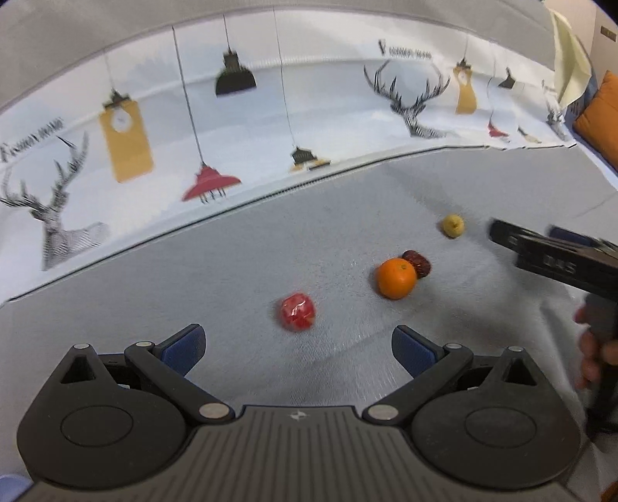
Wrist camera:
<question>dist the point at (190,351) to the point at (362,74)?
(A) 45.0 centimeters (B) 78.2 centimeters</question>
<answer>A</answer>
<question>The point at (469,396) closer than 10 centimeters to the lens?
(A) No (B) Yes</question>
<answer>B</answer>
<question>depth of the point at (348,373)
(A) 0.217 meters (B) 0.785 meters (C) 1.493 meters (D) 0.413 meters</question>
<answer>A</answer>
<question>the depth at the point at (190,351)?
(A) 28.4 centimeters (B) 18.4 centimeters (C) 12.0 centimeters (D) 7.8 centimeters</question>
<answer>C</answer>
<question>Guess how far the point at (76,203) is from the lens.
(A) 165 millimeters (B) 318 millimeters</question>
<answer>B</answer>
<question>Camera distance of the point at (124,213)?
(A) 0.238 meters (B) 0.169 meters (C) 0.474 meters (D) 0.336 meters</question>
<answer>D</answer>
